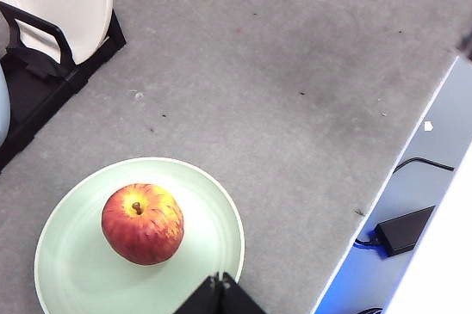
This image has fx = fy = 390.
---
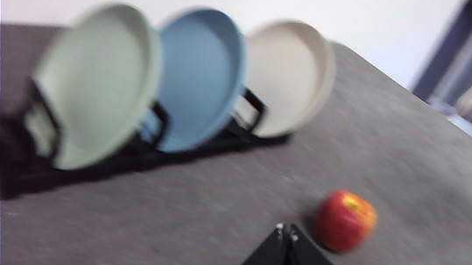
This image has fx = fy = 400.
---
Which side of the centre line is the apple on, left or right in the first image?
Left.
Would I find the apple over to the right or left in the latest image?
Right.
